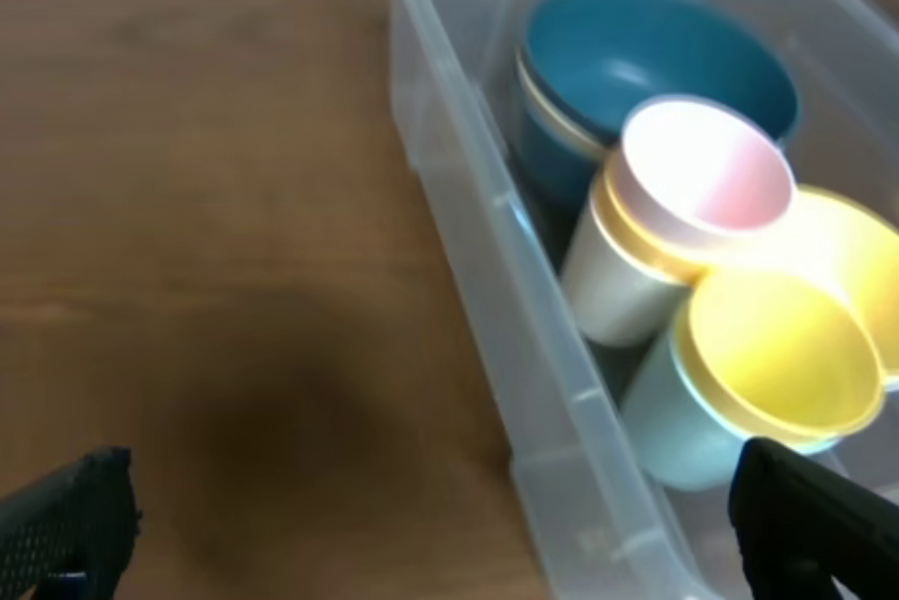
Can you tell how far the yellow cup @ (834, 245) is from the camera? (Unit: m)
0.369 metres
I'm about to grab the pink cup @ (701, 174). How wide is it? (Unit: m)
0.071 metres
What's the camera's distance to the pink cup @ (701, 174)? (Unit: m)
0.277 metres
